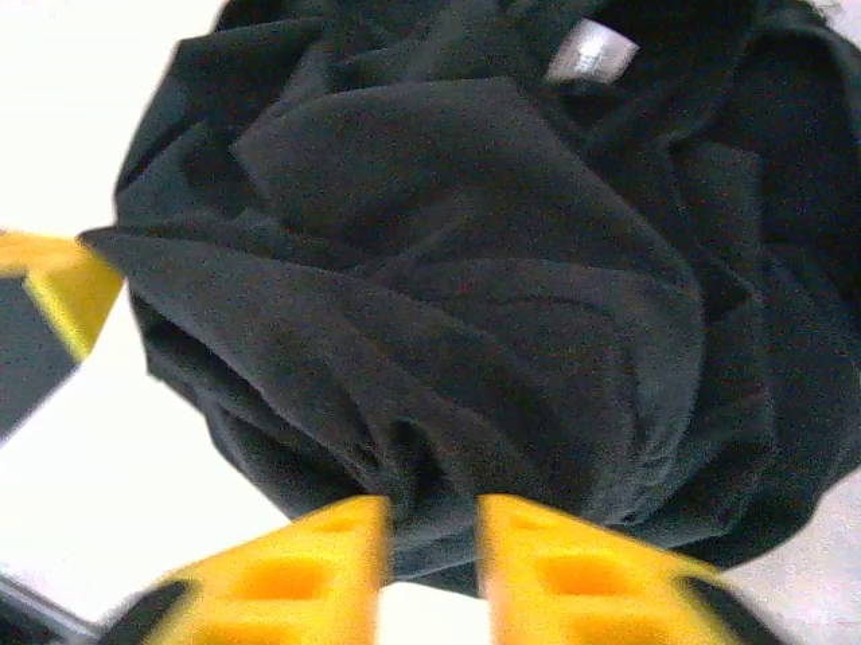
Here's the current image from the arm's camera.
In the gripper's own frame, what is the left/right and up/down move toward the small white tag? In cm, please.
right: 6.0 cm / up: 7.7 cm
from the fingertips, is the black t-shirt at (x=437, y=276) under 4 cm away
Yes or no?
no
Teleop check — nudging the hand 8 cm forward, would it still be short of the small white tag? Yes or no?
yes
